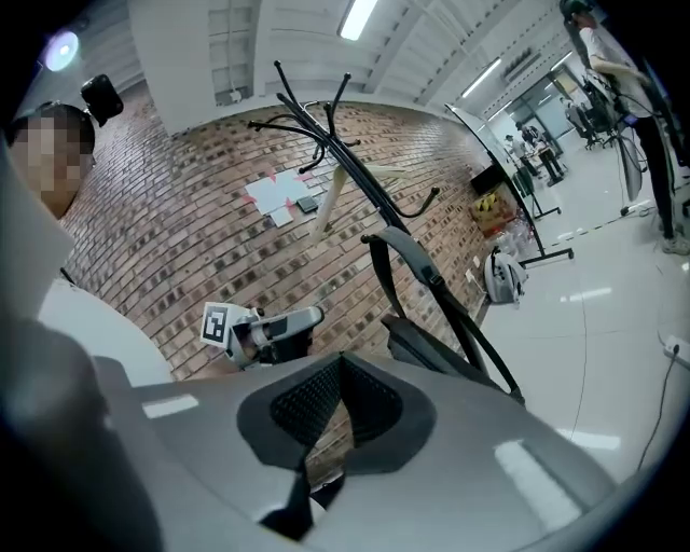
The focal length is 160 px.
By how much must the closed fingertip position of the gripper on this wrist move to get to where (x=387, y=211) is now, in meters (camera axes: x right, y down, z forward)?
(0.118, -0.218, 0.303)

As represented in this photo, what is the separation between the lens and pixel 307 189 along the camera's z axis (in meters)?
0.832

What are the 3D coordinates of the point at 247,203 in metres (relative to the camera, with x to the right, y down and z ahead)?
(-0.493, -0.355, 0.708)

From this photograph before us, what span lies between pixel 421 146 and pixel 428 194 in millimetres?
746

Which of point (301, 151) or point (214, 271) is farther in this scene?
point (301, 151)

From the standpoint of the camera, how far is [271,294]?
0.669m

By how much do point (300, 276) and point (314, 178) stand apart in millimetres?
586

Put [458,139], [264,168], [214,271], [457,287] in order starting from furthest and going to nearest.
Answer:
[458,139]
[457,287]
[264,168]
[214,271]

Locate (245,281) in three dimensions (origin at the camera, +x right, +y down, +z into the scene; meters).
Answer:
(-0.435, 0.035, 0.641)

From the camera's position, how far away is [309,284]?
28.96 inches

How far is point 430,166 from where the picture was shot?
4.369 ft

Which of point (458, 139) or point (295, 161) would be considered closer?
point (295, 161)

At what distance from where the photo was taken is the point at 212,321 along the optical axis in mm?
197

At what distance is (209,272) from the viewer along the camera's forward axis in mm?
593

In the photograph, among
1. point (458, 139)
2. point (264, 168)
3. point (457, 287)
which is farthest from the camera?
point (458, 139)

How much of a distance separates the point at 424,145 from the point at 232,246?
2.057m

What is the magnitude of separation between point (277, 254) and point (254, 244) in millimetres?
119

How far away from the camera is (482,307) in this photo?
45.03 inches

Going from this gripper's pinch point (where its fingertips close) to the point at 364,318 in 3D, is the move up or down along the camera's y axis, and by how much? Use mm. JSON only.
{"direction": "down", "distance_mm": 169}

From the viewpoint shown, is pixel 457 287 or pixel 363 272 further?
pixel 457 287

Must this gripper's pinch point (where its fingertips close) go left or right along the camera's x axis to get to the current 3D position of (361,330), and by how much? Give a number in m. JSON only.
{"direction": "right", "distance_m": 0.085}

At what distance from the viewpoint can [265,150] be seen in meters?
0.799

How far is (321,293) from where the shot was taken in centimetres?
74.5

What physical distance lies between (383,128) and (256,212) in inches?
57.25

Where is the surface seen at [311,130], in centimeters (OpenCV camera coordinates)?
(-10.8, -44.6, 40.6)

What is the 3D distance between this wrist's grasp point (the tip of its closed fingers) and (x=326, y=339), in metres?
0.653

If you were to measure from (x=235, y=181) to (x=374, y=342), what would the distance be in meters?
1.117
